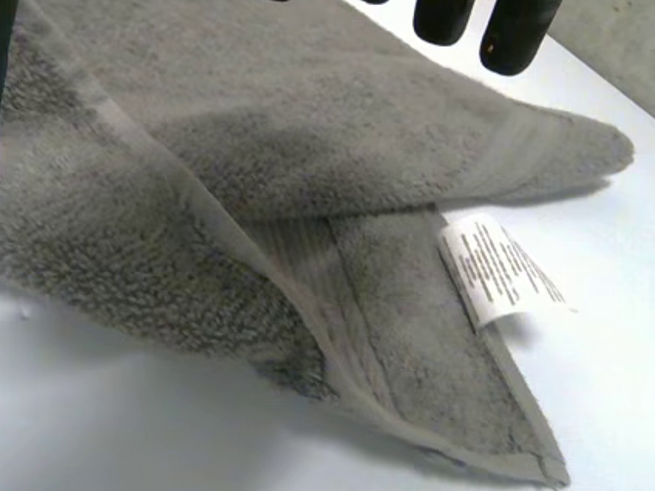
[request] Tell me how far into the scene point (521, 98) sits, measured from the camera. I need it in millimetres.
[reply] Around 527 mm
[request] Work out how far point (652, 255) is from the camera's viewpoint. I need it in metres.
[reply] Around 0.470 m
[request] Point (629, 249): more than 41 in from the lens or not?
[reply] No
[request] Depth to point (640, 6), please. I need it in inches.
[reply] Around 23.4 in
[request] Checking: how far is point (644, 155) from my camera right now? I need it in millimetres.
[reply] Around 555 mm
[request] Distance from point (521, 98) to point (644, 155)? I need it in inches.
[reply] Around 4.9 in
